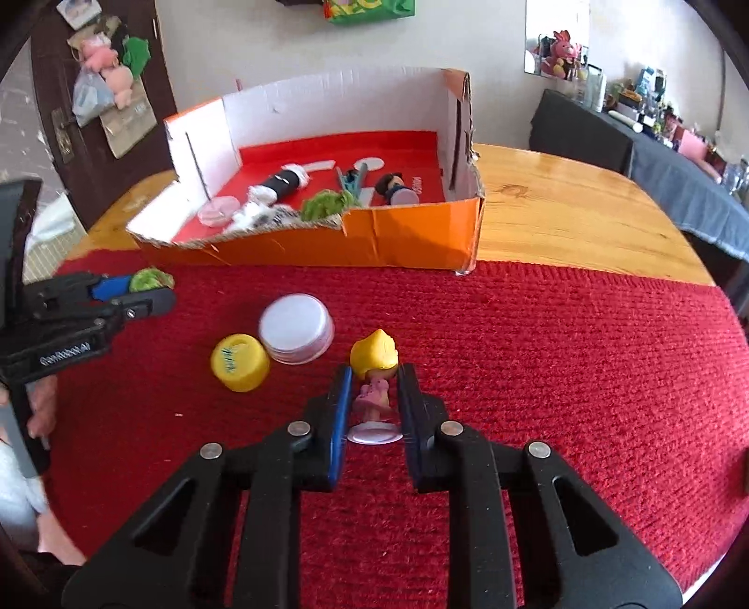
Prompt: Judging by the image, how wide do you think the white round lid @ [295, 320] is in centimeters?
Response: 3.8 centimetres

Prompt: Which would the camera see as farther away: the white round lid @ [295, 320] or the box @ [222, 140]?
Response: the box

